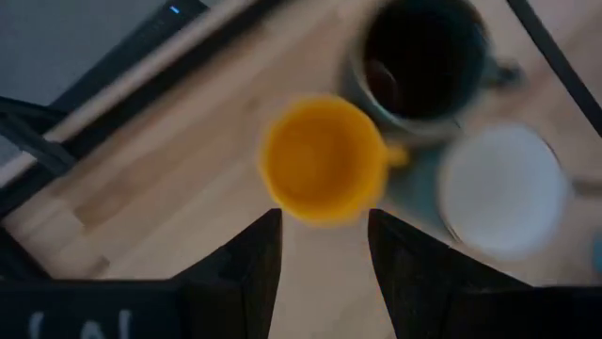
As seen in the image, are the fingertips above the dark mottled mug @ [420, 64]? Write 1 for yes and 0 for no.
0
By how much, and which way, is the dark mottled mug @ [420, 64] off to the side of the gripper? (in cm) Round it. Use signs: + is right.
9
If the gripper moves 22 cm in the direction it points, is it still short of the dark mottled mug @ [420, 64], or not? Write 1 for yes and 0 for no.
0
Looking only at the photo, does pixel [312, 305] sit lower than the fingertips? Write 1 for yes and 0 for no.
1
